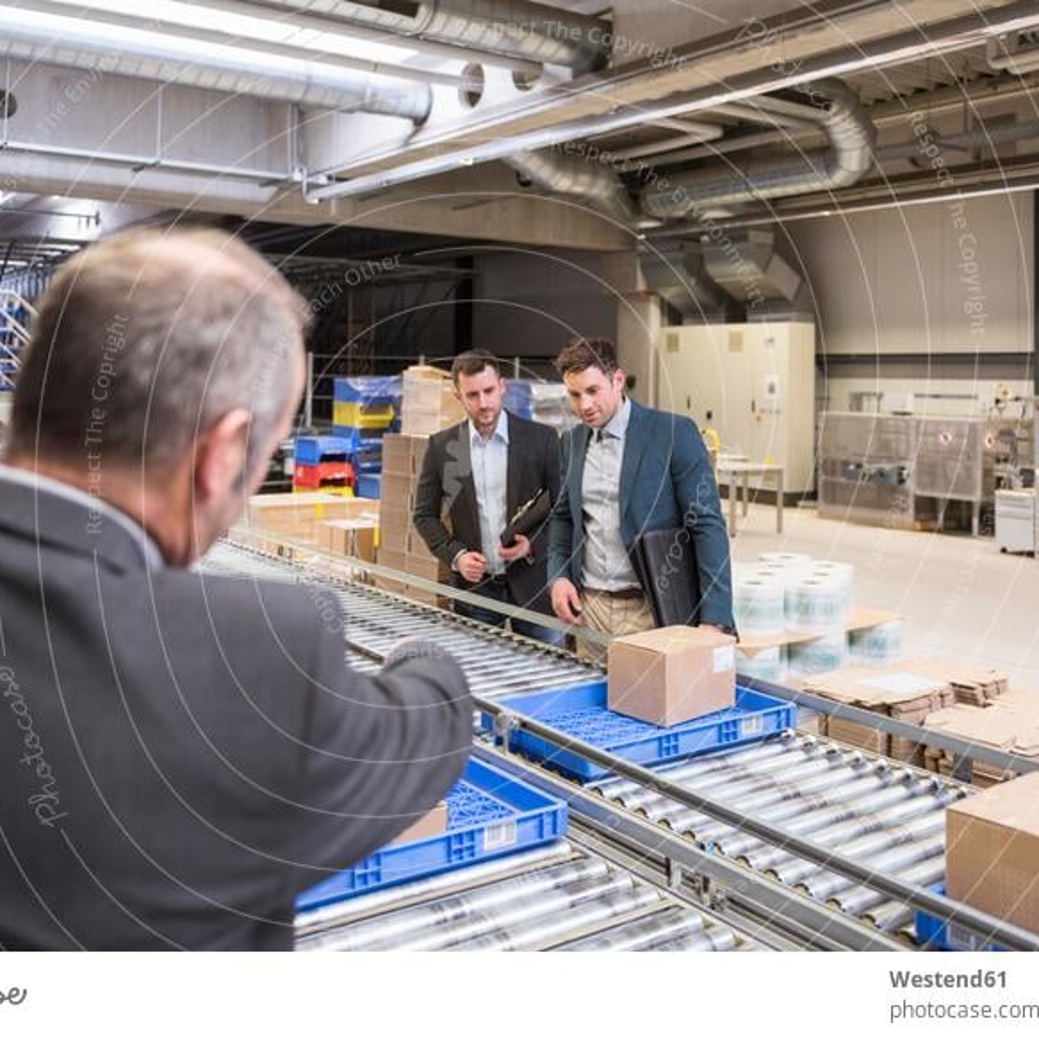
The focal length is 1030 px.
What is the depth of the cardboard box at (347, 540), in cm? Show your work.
Opposite edges: (325, 540), (377, 540)
True span ≈ 31.9 cm
Apparent span = 377 - 325 = 52 px
Depth = focal length * true span / apparent span = 1030 * 31.9 / 52 = 631.9 cm
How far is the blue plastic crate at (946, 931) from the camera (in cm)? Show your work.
Opposite edges: (933, 886), (1003, 950)
True span ≈ 11.6 cm
Apparent span = sqrt((1003 - 933)^2 + (950 - 886)^2) = 95 px
Depth = focal length * true span / apparent span = 1030 * 11.6 / 95 = 125.8 cm
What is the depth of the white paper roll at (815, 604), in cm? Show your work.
Opposite edges: (787, 603), (849, 603)
True span ≈ 25.4 cm
Apparent span = 849 - 787 = 62 px
Depth = focal length * true span / apparent span = 1030 * 25.4 / 62 = 422.0 cm
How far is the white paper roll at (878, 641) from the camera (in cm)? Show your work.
Opposite edges: (848, 641), (901, 641)
True span ≈ 22.6 cm
Apparent span = 901 - 848 = 53 px
Depth = focal length * true span / apparent span = 1030 * 22.6 / 53 = 439.2 cm
